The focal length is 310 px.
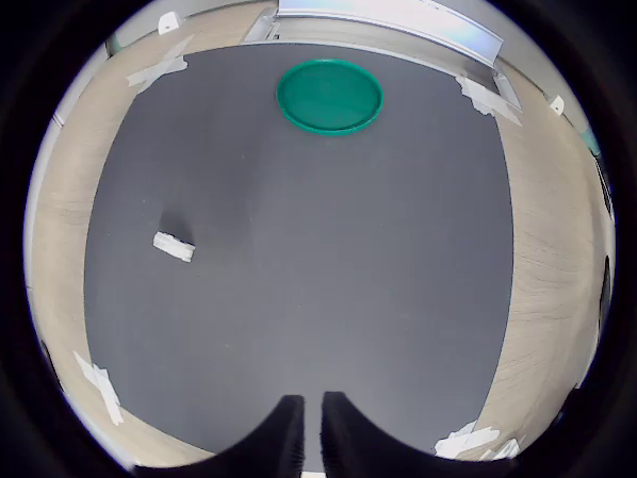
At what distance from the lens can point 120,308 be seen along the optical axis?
0.18 m

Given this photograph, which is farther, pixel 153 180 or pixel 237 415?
pixel 153 180

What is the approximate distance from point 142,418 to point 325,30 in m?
0.48

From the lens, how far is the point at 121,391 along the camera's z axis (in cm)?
16.7

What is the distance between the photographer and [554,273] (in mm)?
204

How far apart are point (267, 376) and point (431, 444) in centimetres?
16.0

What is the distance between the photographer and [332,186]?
0.21 meters

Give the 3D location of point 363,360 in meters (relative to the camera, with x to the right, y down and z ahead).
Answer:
(0.030, 0.081, 0.186)

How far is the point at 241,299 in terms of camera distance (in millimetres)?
190

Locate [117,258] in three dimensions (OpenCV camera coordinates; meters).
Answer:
(-0.168, 0.015, 0.190)

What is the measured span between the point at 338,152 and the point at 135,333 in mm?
214

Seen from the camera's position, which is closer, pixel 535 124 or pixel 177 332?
pixel 177 332

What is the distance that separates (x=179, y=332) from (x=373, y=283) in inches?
5.57

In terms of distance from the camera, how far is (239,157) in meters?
0.21

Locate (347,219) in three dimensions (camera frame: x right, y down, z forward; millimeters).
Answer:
(19, -13, 202)

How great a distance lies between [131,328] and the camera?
0.594ft

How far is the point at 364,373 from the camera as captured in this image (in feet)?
0.61

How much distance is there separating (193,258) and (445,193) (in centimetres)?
19.0

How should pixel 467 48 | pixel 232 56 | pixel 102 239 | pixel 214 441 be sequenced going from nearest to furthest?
pixel 214 441 < pixel 102 239 < pixel 232 56 < pixel 467 48

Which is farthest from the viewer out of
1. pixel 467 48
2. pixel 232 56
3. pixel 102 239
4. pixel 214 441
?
pixel 467 48

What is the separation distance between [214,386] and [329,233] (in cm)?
13.9

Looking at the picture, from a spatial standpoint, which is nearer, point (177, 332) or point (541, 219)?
point (177, 332)

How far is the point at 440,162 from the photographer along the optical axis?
21.4cm
